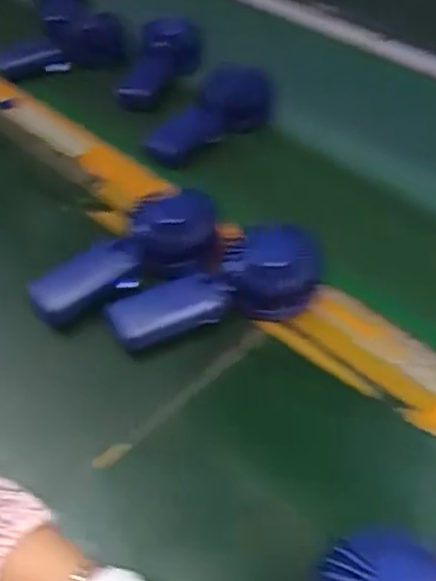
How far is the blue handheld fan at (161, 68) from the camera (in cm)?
77.1
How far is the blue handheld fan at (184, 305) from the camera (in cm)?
51.9
